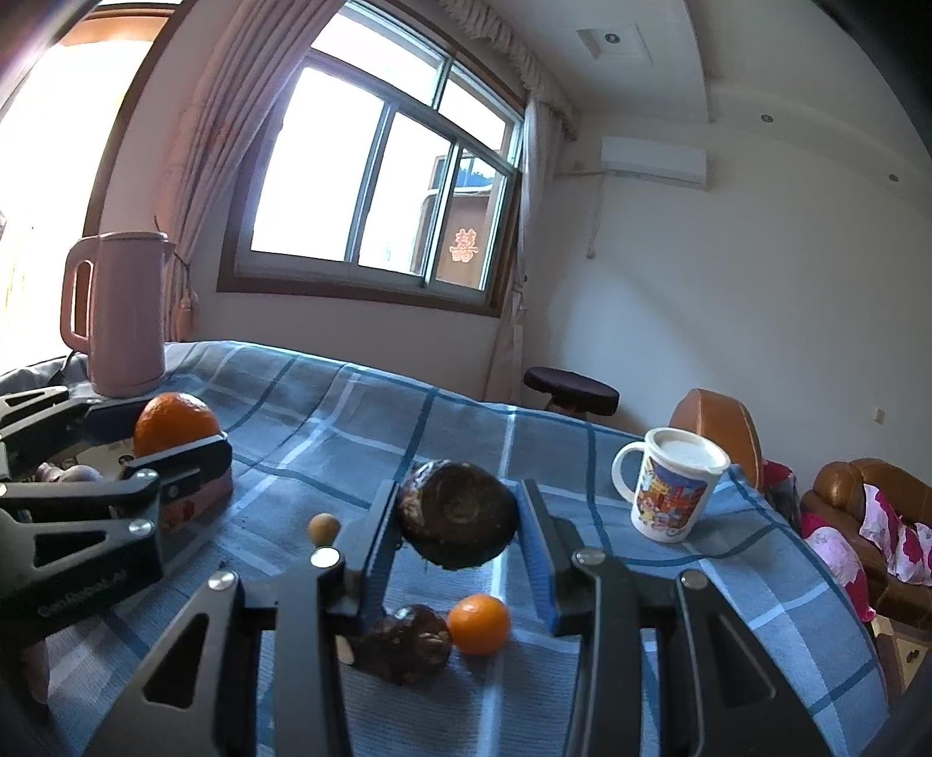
Switching this landscape shot to portrait by rotating it 90 degrees to the right, is the small stray orange near 480,621 below or above the small yellow fruit near 325,527?
Below
Comparing closeness to the camera, which of these claims is accurate: the dark brown wrinkled fruit near 458,513 is nearer or the small stray orange near 480,621 is nearer?
The dark brown wrinkled fruit is nearer
If the photo is rotated 180 degrees, on which side of the small stray orange near 480,621 does the small yellow fruit near 325,527 appear, left or right?
Right
